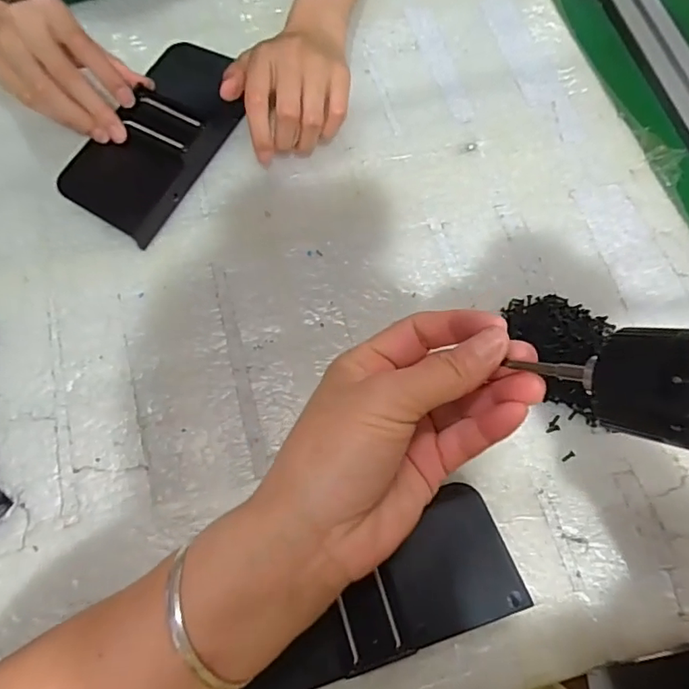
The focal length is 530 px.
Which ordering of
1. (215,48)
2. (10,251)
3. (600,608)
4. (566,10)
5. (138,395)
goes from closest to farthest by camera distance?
(600,608) < (138,395) < (10,251) < (215,48) < (566,10)

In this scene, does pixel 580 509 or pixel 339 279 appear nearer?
pixel 580 509

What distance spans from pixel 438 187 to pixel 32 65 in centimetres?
27.7

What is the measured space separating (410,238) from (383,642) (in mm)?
250

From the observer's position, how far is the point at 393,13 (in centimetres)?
44.4

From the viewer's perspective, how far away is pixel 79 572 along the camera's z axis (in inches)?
11.44

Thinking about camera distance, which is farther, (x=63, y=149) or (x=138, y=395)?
(x=63, y=149)

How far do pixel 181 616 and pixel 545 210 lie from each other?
33.8cm

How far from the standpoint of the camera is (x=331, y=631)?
25.9 cm

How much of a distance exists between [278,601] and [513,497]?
173 mm

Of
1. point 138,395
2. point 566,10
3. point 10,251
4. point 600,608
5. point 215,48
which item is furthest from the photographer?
point 566,10

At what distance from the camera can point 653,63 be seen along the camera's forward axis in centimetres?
44.2

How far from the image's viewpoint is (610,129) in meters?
0.409

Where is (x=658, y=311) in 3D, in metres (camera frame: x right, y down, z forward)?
(0.209, -0.022, 0.352)

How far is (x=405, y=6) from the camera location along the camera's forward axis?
44.7cm

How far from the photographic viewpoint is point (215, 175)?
0.386m

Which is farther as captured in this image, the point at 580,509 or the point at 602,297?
the point at 602,297

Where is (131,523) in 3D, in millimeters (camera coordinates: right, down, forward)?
(-121, 102, 298)

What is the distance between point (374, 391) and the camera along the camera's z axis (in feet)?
0.637

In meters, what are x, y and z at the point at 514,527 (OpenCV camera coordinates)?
(0.098, 0.106, 0.302)

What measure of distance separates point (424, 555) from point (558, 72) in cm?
38.3

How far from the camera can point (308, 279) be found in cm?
35.6

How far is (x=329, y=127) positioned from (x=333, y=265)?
0.091 m
